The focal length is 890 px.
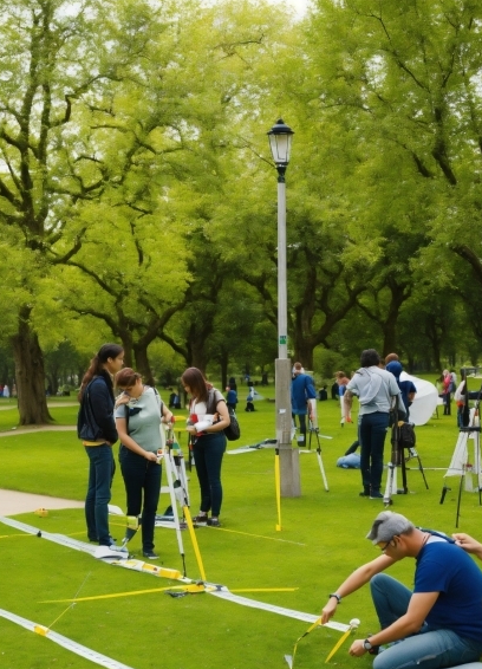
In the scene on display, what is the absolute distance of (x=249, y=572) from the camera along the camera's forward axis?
8732mm

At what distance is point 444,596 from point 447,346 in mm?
58566

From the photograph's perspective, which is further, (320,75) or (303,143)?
(303,143)

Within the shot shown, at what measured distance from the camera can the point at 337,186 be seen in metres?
31.6

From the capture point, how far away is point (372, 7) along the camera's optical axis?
18.1 m

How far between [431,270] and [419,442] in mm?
4713

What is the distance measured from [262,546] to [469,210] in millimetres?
8891

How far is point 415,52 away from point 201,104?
14.8 meters

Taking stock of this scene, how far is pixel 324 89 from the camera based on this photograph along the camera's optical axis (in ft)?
61.1

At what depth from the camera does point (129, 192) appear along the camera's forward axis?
3184 cm

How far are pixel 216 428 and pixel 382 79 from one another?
1076 centimetres

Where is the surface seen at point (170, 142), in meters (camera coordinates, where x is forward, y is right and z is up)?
(34.74, -2.70, 7.34)

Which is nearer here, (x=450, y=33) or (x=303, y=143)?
(x=450, y=33)

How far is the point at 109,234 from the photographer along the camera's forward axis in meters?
32.8

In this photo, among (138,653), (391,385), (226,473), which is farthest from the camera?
(226,473)

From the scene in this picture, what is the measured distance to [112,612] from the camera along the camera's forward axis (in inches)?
289

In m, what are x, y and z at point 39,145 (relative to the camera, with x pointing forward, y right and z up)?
(32.25, -7.20, 6.71)

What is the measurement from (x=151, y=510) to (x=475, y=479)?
653 centimetres

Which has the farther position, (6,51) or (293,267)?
(293,267)

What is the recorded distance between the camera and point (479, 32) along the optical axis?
17.1 m

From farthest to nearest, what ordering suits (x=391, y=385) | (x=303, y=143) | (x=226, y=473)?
(x=303, y=143) > (x=226, y=473) > (x=391, y=385)

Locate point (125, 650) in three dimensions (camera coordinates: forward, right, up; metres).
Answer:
(6.37, -0.84, -2.31)

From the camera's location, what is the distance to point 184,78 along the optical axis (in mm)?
31520
